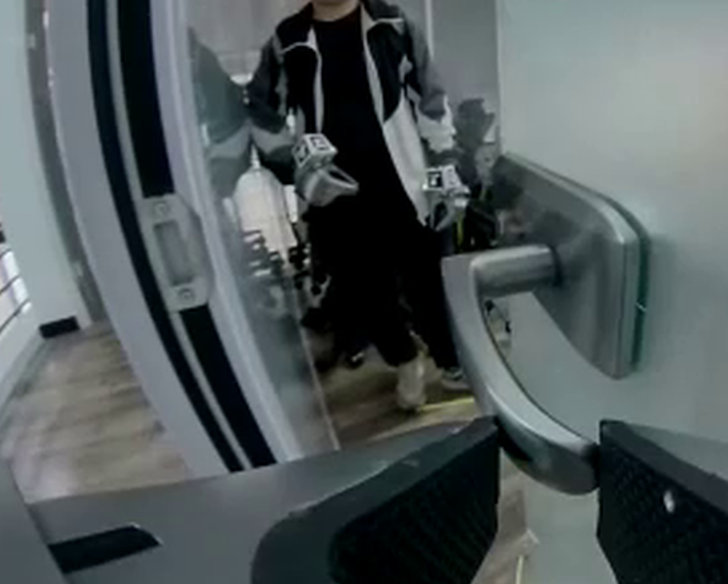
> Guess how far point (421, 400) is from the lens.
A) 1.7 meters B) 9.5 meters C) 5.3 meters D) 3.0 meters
A
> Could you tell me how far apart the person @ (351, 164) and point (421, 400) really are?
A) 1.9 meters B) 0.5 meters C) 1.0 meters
C
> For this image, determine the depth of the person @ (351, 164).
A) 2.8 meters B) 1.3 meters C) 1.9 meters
B
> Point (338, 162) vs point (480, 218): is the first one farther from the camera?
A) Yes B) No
B
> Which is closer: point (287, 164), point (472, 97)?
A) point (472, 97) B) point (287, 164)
B
